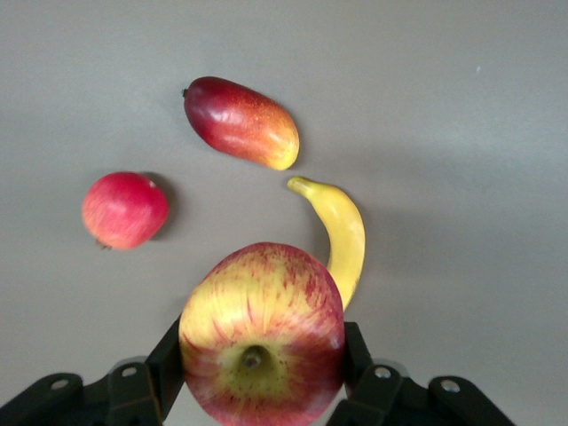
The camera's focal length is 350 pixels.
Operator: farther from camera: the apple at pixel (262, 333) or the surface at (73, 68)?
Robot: My answer is the surface at (73, 68).
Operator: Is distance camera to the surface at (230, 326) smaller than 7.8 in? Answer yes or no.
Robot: yes
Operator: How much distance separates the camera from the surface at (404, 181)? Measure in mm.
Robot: 374 mm or so.
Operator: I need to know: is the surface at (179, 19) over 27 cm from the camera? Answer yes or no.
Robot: yes
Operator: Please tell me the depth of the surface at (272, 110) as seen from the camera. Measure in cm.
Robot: It's about 32.1 cm away.
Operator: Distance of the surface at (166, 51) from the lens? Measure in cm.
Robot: Maybe 35.2 cm.
